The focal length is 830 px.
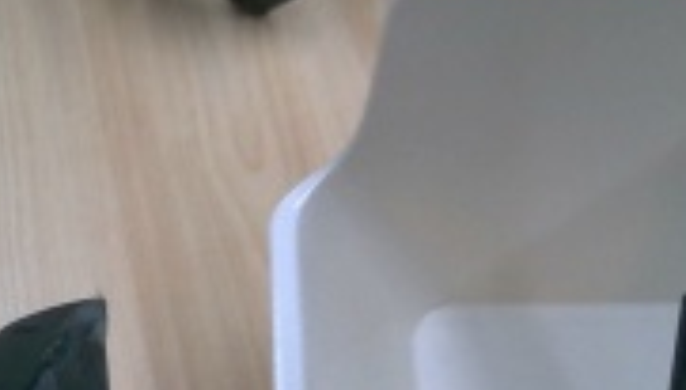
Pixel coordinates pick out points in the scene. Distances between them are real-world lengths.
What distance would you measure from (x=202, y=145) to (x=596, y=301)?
0.13 m

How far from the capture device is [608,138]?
187 mm

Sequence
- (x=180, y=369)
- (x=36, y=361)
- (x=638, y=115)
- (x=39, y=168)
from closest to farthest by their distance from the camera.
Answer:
(x=36, y=361)
(x=638, y=115)
(x=180, y=369)
(x=39, y=168)

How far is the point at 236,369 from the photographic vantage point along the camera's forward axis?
0.715 ft

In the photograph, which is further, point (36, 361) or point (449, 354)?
point (449, 354)

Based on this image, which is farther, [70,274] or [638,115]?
[70,274]

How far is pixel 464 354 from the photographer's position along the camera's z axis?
22.9cm

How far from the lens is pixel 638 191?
0.20 meters

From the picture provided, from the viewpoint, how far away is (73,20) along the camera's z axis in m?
0.29

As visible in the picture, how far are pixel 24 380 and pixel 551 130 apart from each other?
0.14 meters

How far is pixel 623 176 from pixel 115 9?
0.19 meters

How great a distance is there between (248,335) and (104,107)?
0.10 metres

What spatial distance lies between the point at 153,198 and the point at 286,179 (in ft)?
0.14

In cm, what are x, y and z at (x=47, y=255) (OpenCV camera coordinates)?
(-8.5, 1.8, 23.3)

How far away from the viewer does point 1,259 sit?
0.23 meters

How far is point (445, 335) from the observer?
0.23 metres

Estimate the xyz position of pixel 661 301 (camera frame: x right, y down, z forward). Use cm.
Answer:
(9.3, 3.1, 24.1)

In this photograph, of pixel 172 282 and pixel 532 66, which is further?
pixel 172 282

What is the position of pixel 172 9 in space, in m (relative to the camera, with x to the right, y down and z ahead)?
(-0.061, -0.066, 0.302)

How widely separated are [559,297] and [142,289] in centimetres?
12.0

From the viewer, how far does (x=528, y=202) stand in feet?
0.67

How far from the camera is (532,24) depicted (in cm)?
16.2

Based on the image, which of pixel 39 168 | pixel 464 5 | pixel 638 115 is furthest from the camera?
pixel 39 168
